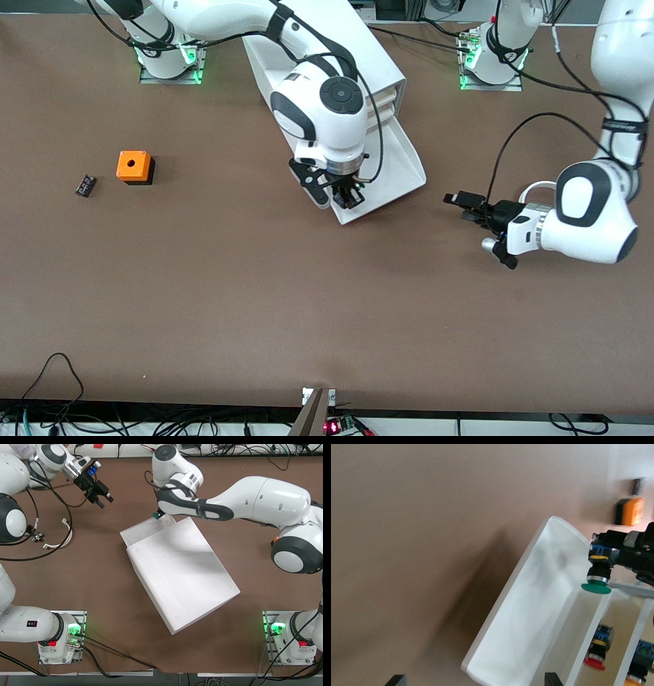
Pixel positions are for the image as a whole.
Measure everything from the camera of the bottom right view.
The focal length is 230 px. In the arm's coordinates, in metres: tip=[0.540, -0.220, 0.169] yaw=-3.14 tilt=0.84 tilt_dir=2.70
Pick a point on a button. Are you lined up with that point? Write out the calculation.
Button: at (597, 571)
Spot straight below the gripper: (380, 603)
Offset right in the picture ≈ 0.277 m
Offset up in the picture ≈ 0.003 m
Picture right, in the arm's axes = (cos(yaw), sin(yaw)) = (cos(-3.14), sin(-3.14)) = (-1.000, -0.002)
Picture up, in the arm's axes = (-sin(yaw), cos(yaw)) = (0.002, -1.000)
Move = offset right × picture right + offset up × picture up = 0.277 × (-1.000, -0.002) + 0.003 × (0.002, -1.000) = (-0.277, -0.004) m
Goal = tip + move = (0.540, -0.220) + (-0.277, -0.004) = (0.263, -0.224) m
Length of the move = √((-0.277)² + (-0.004)²) = 0.277 m
Lined up (within 0.02 m)? 0.277 ≥ 0.02, so no
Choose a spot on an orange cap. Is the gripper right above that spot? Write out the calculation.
Orange cap: at (640, 667)
Spot straight below the gripper: (380, 603)
Offset right in the picture ≈ 0.291 m
Offset up in the picture ≈ -0.143 m
Picture right, in the arm's axes = (cos(yaw), sin(yaw)) = (cos(-3.14), sin(-3.14)) = (-1.000, -0.002)
Picture up, in the arm's axes = (-sin(yaw), cos(yaw)) = (0.002, -1.000)
Move = offset right × picture right + offset up × picture up = 0.291 × (-1.000, -0.002) + (-0.143) × (0.002, -1.000) = (-0.291, 0.142) m
Goal = tip + move = (0.540, -0.220) + (-0.291, 0.142) = (0.249, -0.078) m
Length of the move = √((-0.291)² + 0.142²) = 0.324 m
Lined up (within 0.02 m)? 0.324 ≥ 0.02, so no
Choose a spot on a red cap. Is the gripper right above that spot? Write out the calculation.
Red cap: at (596, 651)
Spot straight below the gripper: (380, 603)
Offset right in the picture ≈ 0.292 m
Offset up in the picture ≈ -0.151 m
Picture right, in the arm's axes = (cos(yaw), sin(yaw)) = (cos(-3.14), sin(-3.14)) = (-1.000, -0.002)
Picture up, in the arm's axes = (-sin(yaw), cos(yaw)) = (0.002, -1.000)
Move = offset right × picture right + offset up × picture up = 0.292 × (-1.000, -0.002) + (-0.151) × (0.002, -1.000) = (-0.292, 0.150) m
Goal = tip + move = (0.540, -0.220) + (-0.292, 0.150) = (0.248, -0.070) m
Length of the move = √((-0.292)² + 0.150²) = 0.328 m
Lined up (within 0.02 m)? 0.328 ≥ 0.02, so no
